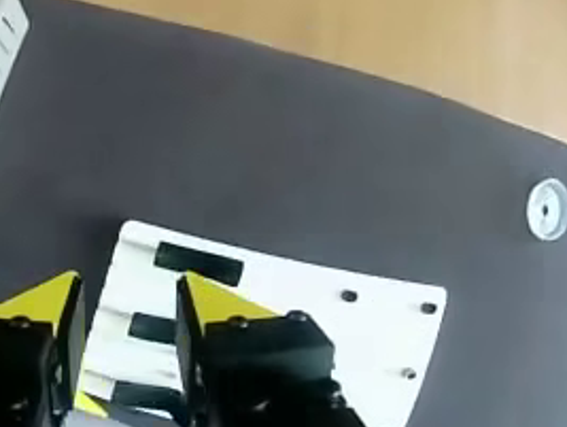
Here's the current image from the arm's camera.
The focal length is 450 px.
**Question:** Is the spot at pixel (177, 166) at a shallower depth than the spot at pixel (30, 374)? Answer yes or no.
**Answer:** no

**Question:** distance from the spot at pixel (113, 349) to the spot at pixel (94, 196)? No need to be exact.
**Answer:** around 13 centimeters

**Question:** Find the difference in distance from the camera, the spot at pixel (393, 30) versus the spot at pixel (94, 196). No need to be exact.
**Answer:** around 87 centimeters

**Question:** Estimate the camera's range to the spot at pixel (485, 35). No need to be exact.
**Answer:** around 128 centimeters

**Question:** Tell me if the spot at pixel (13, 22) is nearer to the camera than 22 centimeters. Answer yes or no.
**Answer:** no

